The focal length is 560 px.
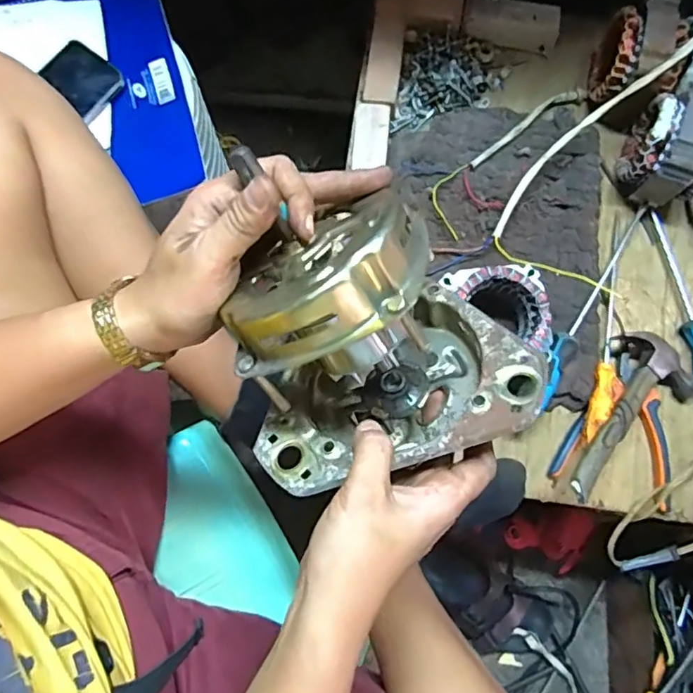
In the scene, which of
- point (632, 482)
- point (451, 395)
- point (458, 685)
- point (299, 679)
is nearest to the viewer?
point (299, 679)

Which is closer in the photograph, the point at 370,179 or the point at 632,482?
the point at 370,179

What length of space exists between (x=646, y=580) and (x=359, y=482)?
0.714 metres

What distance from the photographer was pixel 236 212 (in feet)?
0.885

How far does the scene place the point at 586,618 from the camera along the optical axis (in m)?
0.881

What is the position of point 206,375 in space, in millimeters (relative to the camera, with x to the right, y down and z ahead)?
(-130, 27, 529)

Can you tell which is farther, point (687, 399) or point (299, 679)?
point (687, 399)

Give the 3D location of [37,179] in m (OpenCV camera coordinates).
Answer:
(-0.233, -0.126, 0.428)

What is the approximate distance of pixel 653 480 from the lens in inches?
23.63

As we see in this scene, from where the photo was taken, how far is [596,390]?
1.968 ft

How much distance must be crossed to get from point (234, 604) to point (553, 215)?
526 mm

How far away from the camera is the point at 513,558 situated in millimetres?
878

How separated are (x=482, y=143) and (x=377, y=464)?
49.7cm

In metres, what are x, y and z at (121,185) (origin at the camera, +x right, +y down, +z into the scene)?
(-0.185, -0.133, 0.464)

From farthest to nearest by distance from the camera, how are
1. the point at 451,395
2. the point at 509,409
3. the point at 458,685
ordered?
the point at 458,685, the point at 451,395, the point at 509,409

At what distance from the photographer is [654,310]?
0.637 meters

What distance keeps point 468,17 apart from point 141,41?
0.400m

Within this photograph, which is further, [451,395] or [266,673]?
[451,395]

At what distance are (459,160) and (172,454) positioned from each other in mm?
452

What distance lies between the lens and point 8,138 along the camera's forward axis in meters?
0.411

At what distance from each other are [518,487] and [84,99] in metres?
0.665

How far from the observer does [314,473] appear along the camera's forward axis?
31.3 cm

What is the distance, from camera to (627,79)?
0.606 metres
